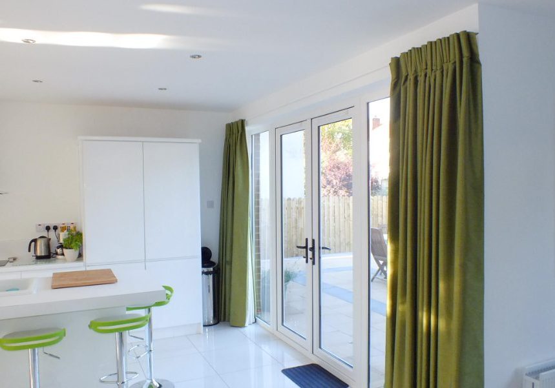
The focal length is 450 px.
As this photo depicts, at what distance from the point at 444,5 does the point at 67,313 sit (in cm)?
298

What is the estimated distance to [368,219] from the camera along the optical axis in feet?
11.2

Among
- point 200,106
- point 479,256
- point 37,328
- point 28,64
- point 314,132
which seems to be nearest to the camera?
point 479,256

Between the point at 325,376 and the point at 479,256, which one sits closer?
the point at 479,256

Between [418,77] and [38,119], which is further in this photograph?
[38,119]

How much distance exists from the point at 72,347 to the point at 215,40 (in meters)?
2.27

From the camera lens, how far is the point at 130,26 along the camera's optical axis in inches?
104

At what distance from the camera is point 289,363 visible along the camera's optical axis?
418 centimetres

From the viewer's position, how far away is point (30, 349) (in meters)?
2.71

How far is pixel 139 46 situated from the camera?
9.86 feet

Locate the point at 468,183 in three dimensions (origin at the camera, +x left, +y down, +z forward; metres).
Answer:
(-0.98, -0.06, 2.33)

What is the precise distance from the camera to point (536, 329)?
8.68 feet

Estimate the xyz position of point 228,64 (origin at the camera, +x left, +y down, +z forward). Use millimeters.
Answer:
(380, -999, 3490)

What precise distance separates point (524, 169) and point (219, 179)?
383 cm

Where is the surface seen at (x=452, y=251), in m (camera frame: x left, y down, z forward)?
(-0.93, 0.31, 2.40)

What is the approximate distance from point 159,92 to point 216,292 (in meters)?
2.45

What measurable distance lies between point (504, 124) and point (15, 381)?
3393mm

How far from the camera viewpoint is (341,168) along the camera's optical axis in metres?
3.80

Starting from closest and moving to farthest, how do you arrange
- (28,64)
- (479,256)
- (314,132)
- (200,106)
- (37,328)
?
(479,256), (37,328), (28,64), (314,132), (200,106)

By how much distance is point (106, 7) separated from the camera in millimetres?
2377

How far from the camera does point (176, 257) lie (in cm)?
497

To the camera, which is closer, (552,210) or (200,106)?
(552,210)

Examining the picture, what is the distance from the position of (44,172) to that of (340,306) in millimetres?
3442
